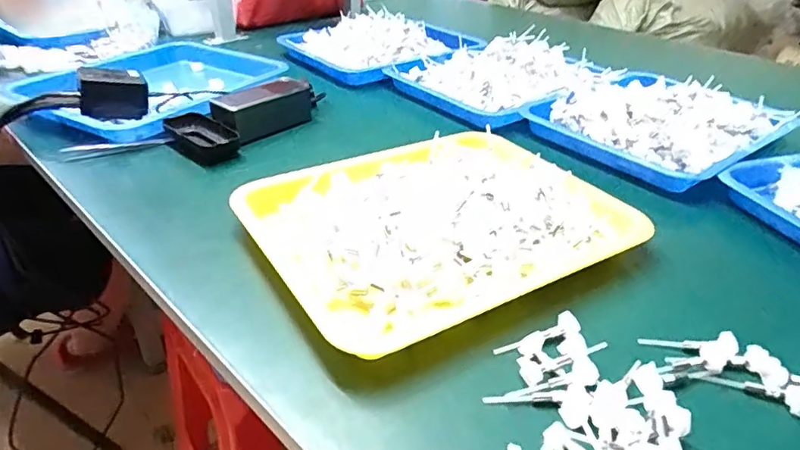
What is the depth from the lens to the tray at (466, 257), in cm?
51.0
